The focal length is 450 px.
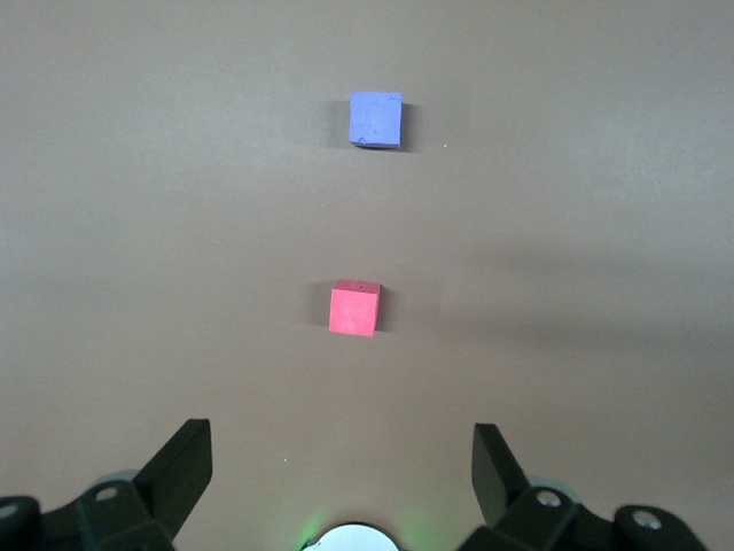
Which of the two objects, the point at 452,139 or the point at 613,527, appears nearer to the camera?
the point at 613,527

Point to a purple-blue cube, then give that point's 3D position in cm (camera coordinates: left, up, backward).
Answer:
[376, 119], at (-0.7, 19.2, -53.0)

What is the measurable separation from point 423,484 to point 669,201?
1.756 feet

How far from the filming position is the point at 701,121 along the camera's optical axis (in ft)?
1.82

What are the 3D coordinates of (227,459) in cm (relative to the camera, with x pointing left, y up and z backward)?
(22.8, -28.6, -70.6)

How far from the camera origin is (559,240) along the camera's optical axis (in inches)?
23.59

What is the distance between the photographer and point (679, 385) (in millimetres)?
628

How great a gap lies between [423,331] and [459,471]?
0.762ft

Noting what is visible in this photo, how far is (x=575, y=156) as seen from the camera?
57.6 centimetres

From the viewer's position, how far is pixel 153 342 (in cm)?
67.2

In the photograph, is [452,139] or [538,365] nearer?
[452,139]

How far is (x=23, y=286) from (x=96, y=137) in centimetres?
26.0

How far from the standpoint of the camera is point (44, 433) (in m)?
0.72

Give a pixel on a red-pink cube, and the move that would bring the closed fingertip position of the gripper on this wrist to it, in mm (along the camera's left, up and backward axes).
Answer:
(356,308), offset (8, 26, -414)

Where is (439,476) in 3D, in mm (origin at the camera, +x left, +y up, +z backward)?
(-107, -304, -685)

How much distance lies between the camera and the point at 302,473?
2.302 ft

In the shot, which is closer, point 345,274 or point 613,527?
point 613,527

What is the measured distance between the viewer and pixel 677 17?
1.753 ft

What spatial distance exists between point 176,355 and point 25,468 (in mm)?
349
